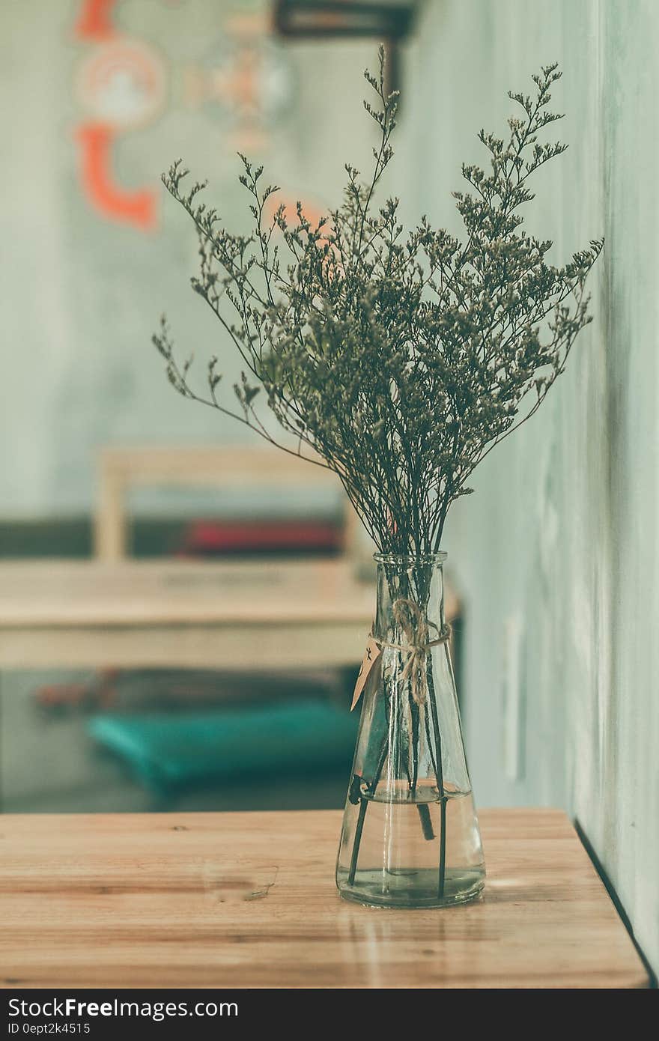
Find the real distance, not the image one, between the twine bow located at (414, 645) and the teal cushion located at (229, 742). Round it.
Measured point to point, the twine bow located at (414, 645) and the teal cushion located at (229, 742) are 174 centimetres apart.
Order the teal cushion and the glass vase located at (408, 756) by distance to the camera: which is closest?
In the depth comparison of the teal cushion and the glass vase located at (408, 756), the closer one is the glass vase.
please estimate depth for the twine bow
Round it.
The camera's distance to the twine bow comes out to 104 centimetres.
